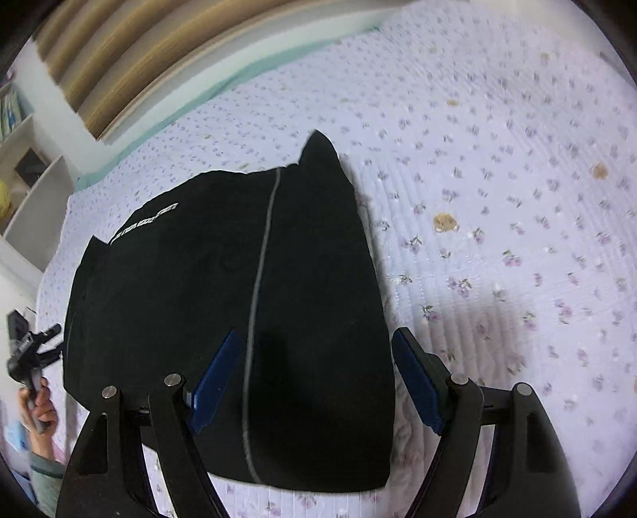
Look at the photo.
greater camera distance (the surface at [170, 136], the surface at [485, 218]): The surface at [170, 136]
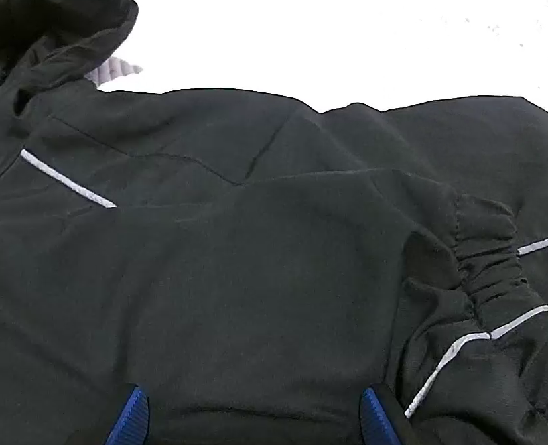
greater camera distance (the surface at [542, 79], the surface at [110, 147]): The surface at [542, 79]
